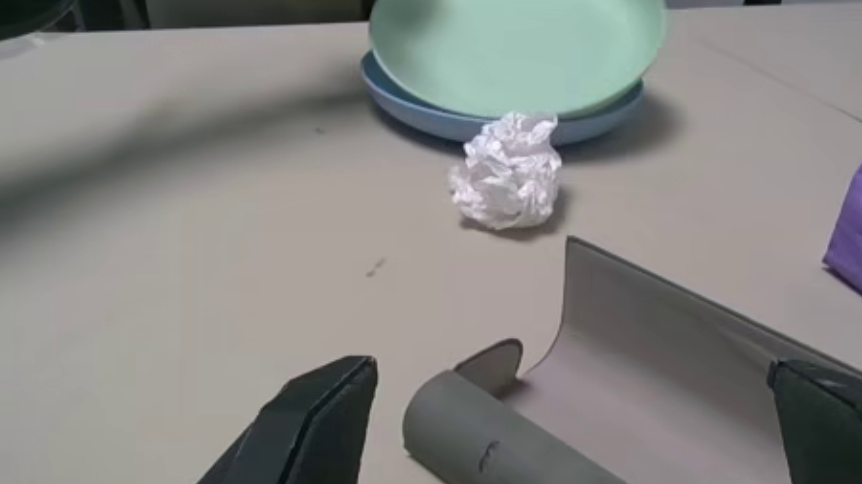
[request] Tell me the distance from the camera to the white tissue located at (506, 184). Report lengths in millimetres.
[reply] 370mm
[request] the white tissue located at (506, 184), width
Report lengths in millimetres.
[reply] 57mm
